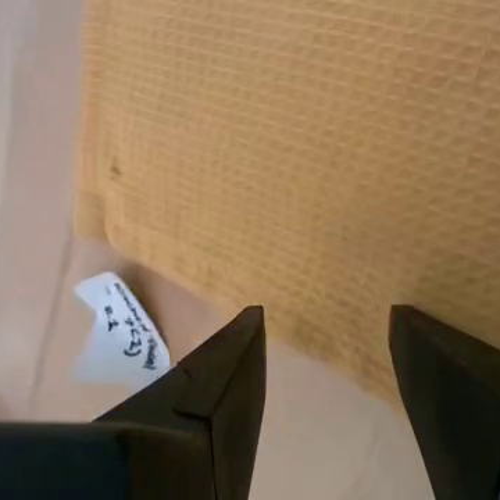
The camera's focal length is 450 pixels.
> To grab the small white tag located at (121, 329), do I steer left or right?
Left
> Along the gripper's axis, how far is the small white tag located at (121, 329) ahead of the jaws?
5.4 cm
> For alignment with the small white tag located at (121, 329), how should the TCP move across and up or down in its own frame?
7.2 cm to the left, then 2.9 cm down
